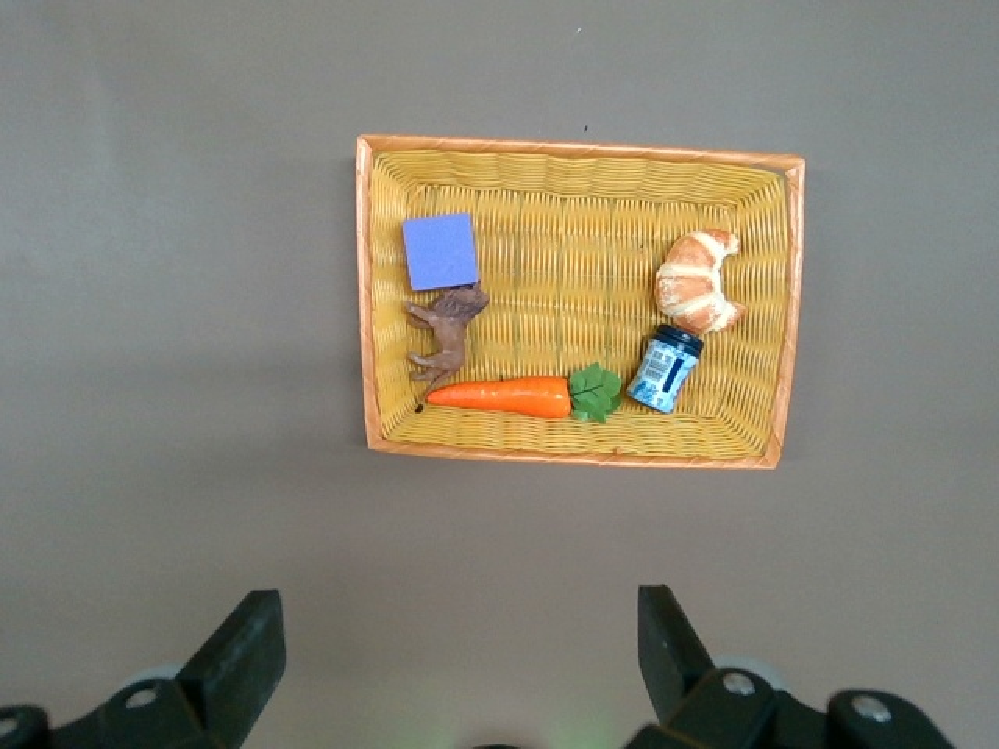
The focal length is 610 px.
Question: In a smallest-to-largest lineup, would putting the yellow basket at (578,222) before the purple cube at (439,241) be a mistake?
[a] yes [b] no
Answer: a

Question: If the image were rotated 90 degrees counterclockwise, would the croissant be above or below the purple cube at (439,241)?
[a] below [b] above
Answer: b

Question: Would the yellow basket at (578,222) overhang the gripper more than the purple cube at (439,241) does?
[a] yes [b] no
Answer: a

